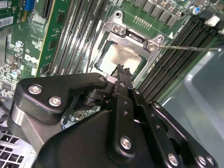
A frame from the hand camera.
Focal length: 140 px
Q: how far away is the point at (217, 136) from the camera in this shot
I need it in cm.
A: 12.7 cm
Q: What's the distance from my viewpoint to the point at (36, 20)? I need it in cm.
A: 15.3 cm
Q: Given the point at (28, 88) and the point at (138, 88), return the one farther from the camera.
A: the point at (138, 88)
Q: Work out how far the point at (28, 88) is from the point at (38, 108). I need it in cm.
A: 1.2 cm
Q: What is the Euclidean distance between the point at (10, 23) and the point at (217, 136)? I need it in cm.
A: 21.7 cm
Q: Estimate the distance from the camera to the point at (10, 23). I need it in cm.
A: 12.5 cm
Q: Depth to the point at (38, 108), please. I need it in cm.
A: 6.4 cm
